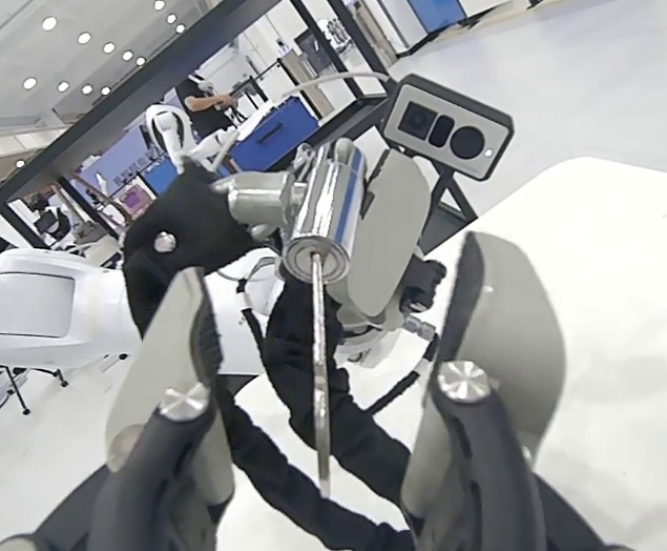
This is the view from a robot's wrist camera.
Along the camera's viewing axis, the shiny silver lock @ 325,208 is 14 centimeters out.
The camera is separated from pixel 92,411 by 330 centimeters.
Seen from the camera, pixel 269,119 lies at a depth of 200 centimeters.
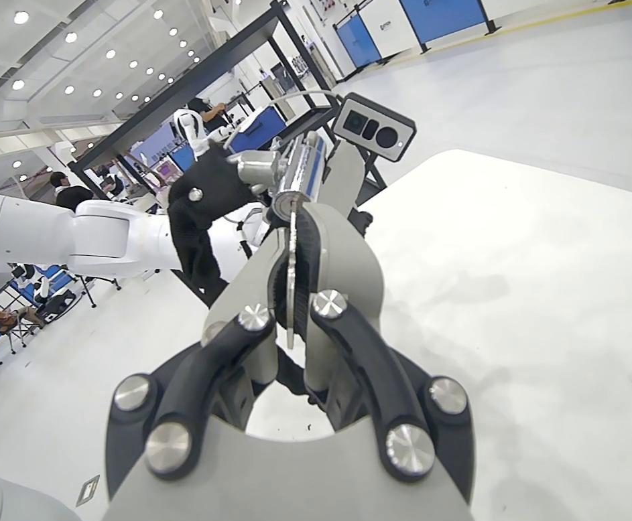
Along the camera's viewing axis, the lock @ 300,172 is 14 centimeters out.
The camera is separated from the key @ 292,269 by 12 centimeters.
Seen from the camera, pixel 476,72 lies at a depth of 277 centimeters.
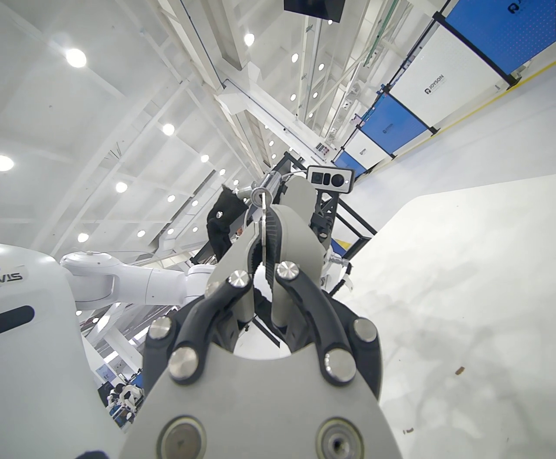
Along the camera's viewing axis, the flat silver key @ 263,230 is 12 centimeters out.
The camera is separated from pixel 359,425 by 4 centimeters.
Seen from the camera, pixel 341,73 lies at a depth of 563 centimeters.
